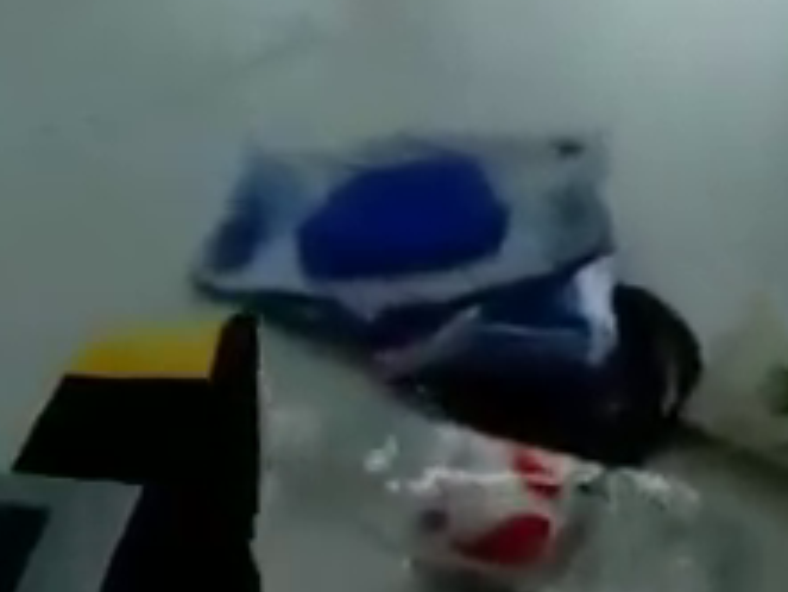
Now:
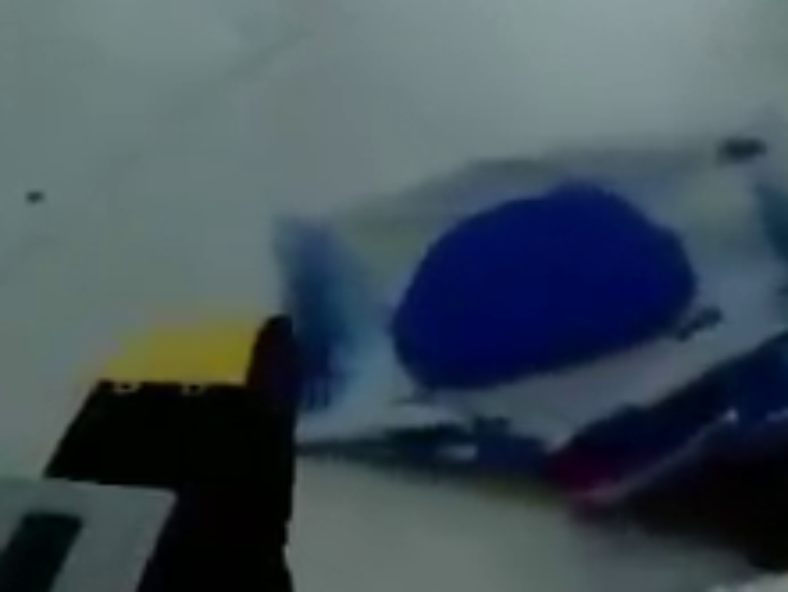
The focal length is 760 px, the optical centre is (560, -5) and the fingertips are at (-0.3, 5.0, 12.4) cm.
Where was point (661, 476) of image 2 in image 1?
[428, 348]
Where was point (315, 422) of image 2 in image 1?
[229, 280]
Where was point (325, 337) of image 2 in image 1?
[253, 229]
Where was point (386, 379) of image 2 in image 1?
[285, 265]
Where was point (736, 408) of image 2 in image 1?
[478, 309]
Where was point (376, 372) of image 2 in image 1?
[280, 260]
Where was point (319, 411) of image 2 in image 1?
[233, 276]
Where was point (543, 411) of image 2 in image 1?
[368, 297]
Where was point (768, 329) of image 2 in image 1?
[533, 270]
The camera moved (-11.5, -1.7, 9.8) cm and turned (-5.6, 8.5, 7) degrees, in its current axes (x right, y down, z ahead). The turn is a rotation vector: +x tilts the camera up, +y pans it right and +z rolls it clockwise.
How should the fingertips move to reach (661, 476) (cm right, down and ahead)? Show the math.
Same point in image 1: (428, 348)
Lens distortion: too large to triangulate
Depth by eye ≈ 20.1 cm
Right of the camera ≈ 3.1 cm
Down from the camera ≈ 15.0 cm
Offset = (right, down, depth) - fingertips = (3.1, 15.0, 20.1) - (-0.3, 5.0, 12.4) = (3.4, 10.0, 7.7) cm
Between the fingers? no
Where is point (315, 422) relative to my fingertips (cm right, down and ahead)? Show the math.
Same point in image 1: (229, 280)
Lens distortion: too large to triangulate
Depth by eye ≈ 23.2 cm
Right of the camera ≈ -8.8 cm
Down from the camera ≈ 15.4 cm
Offset = (right, down, depth) - fingertips = (-8.8, 15.4, 23.2) - (-0.3, 5.0, 12.4) = (-8.5, 10.4, 10.8) cm
Between the fingers? no
